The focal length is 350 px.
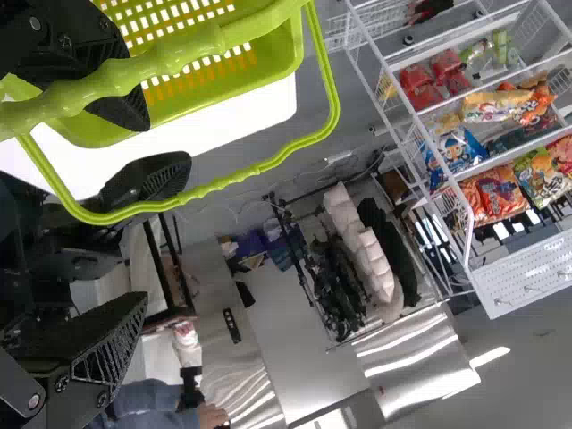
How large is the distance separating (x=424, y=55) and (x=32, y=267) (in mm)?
1570

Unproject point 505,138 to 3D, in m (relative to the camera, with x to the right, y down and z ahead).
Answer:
(1.044, -0.347, 1.651)

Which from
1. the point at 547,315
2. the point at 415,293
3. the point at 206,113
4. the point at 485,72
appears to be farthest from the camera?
the point at 547,315

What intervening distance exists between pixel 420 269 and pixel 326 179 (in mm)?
1274

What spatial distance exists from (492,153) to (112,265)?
1936mm

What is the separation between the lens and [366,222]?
340.8cm

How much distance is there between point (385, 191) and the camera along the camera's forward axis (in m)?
3.788

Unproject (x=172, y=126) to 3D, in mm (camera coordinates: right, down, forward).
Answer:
(-246, -184, 761)

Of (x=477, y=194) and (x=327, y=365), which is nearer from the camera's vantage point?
(x=477, y=194)

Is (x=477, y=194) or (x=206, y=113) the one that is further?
(x=477, y=194)

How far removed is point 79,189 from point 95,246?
1.932ft

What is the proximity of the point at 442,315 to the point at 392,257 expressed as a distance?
35.86 inches

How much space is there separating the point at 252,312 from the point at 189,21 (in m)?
4.614

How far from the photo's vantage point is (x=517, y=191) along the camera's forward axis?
1.408 m

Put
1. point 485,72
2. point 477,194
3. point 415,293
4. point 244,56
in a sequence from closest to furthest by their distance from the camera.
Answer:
point 244,56 < point 477,194 < point 485,72 < point 415,293

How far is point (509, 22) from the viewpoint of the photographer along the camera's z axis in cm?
151.0

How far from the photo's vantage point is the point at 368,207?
11.256 feet

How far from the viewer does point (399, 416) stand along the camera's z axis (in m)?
3.407

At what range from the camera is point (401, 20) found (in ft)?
5.377

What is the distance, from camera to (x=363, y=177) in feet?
12.863

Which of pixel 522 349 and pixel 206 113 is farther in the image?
pixel 522 349

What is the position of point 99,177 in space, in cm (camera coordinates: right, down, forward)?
(-44.2, -8.0, 83.0)

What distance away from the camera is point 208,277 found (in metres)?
3.805
